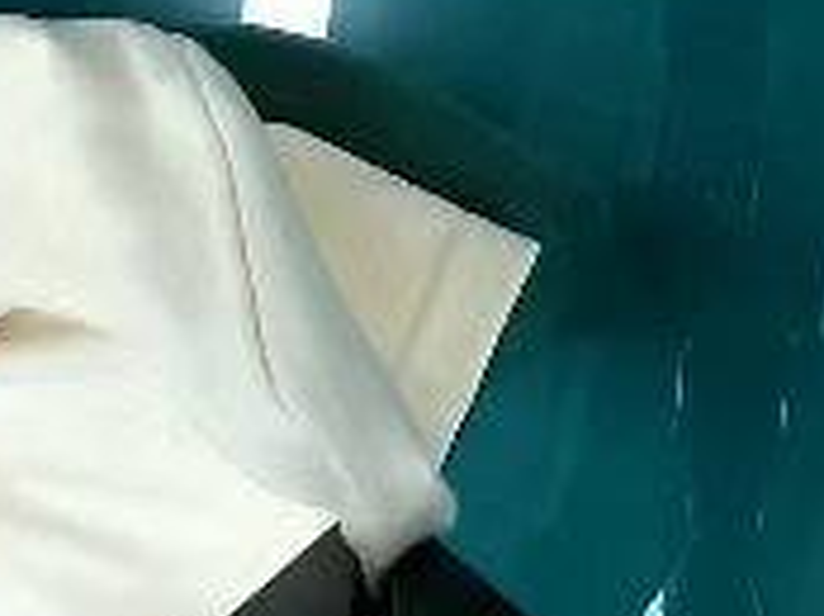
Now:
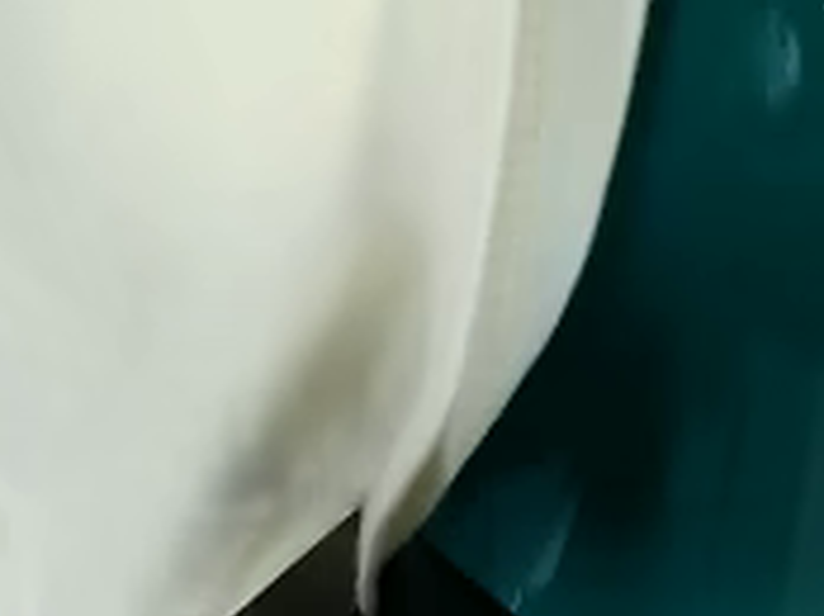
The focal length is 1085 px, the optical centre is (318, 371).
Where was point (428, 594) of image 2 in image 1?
on the gripper
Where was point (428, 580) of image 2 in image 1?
on the gripper
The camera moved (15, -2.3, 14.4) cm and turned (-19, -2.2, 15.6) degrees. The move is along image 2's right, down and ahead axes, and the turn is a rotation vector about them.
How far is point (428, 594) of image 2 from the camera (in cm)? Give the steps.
In image 1: it moves with the camera, so can't triangulate
Depth ≈ 13.2 cm
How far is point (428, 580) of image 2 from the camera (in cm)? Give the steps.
In image 1: it moves with the camera, so can't triangulate
Depth ≈ 13.6 cm
